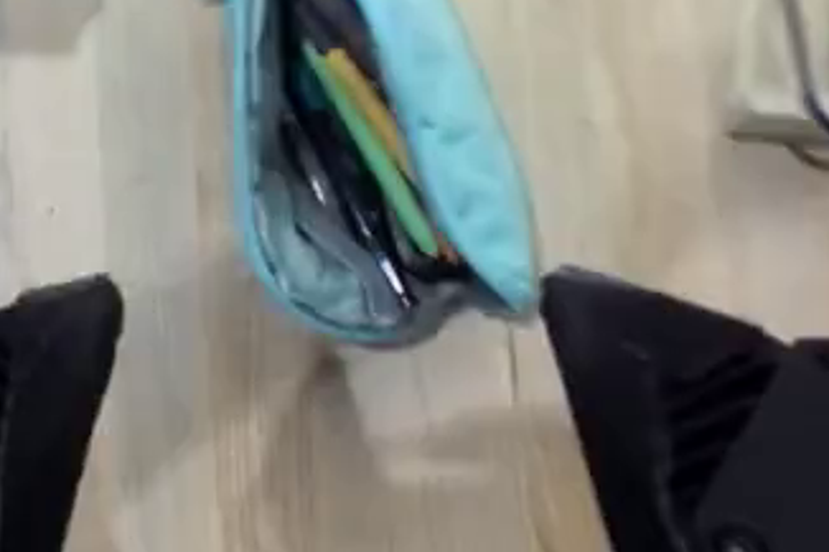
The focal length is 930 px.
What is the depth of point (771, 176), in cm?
39.0
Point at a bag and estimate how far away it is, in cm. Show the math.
Location: (443, 143)
Opposite edges: (233, 98), (464, 35)
Size in the image = √((464 - 233)² + (98 - 35)²) = 239 px
Real size ≈ 9.1 cm
Depth = focal length × real size / size in the image = 930 × 9.1 / 239 = 35.4 cm
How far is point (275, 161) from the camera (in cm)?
36.0
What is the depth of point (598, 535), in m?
0.386
